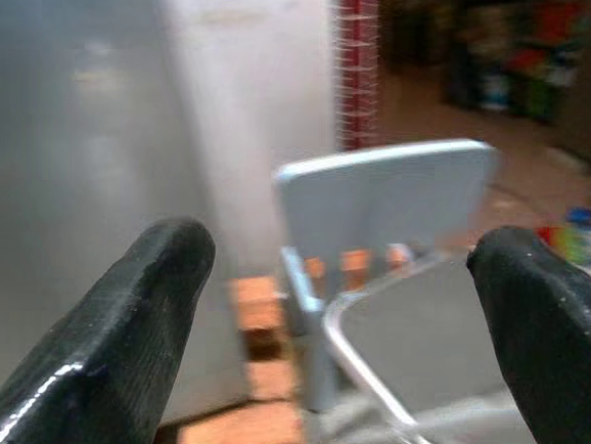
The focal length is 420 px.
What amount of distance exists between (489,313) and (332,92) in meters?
0.884

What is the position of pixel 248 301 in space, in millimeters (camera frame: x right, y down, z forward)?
(-113, 191, 984)

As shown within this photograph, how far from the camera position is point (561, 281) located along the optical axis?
7.2cm

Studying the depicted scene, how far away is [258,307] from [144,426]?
91.2cm

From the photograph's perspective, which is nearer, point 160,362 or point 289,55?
point 160,362

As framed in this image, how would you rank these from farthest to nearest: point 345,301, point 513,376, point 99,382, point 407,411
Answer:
point 345,301, point 407,411, point 513,376, point 99,382

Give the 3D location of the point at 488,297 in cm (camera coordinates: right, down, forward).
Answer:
(4.4, 1.7, 9.2)

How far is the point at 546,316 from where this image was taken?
0.071 m

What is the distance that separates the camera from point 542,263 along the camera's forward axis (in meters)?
0.078

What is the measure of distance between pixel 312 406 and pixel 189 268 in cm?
100.0

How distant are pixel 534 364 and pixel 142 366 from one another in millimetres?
69

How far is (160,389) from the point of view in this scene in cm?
7.3

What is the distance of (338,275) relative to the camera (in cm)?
79.0

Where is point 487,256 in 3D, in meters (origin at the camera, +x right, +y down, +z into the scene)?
(0.044, 0.008, 0.093)

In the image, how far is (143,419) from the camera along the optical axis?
68 mm

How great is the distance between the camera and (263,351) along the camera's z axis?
91.7cm

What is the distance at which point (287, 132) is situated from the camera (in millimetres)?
947

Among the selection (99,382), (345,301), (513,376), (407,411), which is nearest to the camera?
(99,382)

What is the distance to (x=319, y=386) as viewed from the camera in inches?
37.63

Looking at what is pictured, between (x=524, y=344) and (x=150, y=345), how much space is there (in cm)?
6.9

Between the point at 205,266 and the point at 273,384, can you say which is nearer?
the point at 205,266

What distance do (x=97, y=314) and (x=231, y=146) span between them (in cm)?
91.0

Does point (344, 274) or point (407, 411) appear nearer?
point (407, 411)
